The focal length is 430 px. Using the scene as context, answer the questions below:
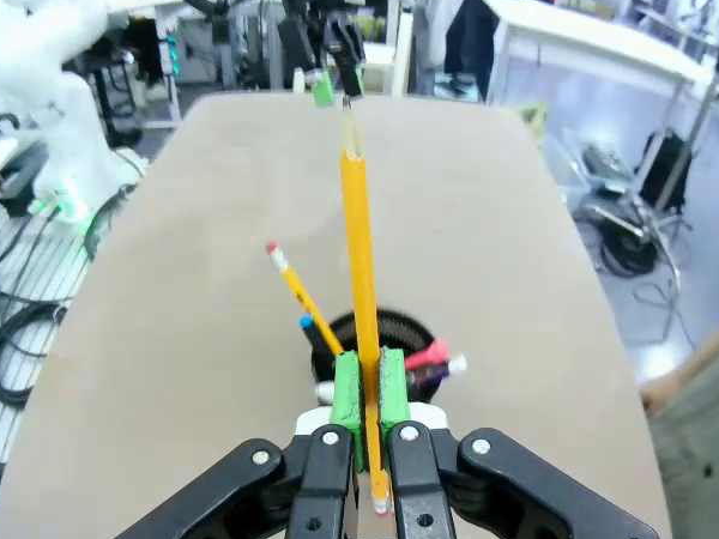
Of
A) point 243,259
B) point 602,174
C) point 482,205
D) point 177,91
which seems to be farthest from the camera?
point 177,91

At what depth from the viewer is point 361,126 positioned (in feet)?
2.175

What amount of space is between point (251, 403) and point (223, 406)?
0.024 metres

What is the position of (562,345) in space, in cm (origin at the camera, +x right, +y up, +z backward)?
(19.6, -7.3, -38.6)

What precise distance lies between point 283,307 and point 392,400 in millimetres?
304

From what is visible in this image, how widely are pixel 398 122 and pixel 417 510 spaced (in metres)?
0.667

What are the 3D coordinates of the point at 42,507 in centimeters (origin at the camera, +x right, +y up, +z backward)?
(-26.4, -19.3, -25.1)

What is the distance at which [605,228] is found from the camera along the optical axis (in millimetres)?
1760

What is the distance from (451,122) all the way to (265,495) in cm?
69.0

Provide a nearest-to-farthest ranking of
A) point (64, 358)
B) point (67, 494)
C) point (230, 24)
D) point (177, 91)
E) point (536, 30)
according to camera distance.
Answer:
point (67, 494)
point (64, 358)
point (536, 30)
point (230, 24)
point (177, 91)

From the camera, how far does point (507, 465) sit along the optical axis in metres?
0.081

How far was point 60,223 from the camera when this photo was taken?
676 mm

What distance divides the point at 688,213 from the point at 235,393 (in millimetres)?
2634

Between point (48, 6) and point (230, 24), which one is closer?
point (48, 6)

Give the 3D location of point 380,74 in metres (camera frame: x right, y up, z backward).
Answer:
(0.083, 0.794, -1.654)

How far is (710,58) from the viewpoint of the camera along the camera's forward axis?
3084mm

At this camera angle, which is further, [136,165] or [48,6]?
[136,165]

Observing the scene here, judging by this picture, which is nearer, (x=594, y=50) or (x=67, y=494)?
(x=67, y=494)

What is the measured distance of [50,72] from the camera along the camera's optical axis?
0.512 metres

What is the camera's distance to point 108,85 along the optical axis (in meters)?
2.544

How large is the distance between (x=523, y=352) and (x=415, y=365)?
0.182m

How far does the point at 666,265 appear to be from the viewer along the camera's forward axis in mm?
1687

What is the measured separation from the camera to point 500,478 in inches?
3.13
